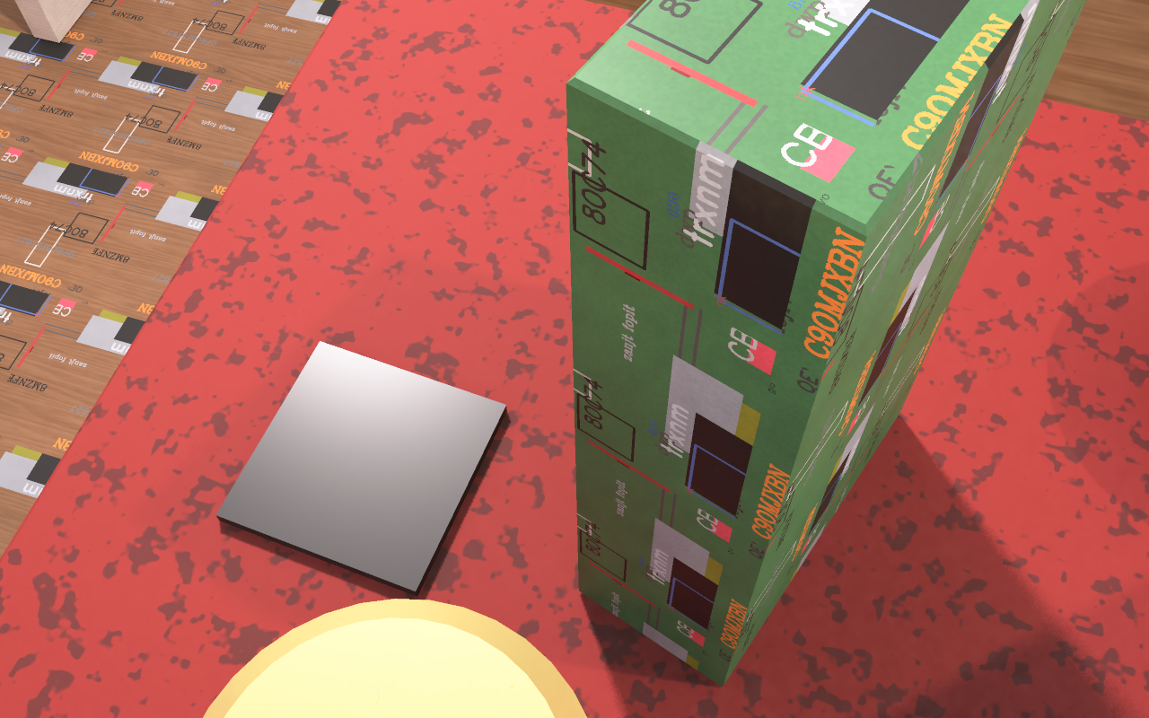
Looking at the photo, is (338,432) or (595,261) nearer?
(595,261)

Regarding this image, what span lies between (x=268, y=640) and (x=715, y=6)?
200 mm

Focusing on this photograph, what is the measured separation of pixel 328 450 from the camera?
31.1cm

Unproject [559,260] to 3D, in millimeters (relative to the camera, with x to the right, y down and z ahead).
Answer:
(-4, -29, 347)

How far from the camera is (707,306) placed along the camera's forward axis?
163 mm

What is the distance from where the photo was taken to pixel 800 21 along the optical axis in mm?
150

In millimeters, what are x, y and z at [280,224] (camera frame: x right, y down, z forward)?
(-88, -40, 355)

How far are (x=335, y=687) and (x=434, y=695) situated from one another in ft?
0.041

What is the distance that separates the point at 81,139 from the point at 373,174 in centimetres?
127.3

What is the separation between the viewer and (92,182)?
145.3 centimetres

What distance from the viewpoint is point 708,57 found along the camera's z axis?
14.7cm

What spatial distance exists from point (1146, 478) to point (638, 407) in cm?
17.7

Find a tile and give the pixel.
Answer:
(364, 467)

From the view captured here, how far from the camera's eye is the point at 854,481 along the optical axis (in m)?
0.303

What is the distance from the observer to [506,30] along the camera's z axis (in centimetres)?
39.7

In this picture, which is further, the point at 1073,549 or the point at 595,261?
the point at 1073,549

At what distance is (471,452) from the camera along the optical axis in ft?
1.018
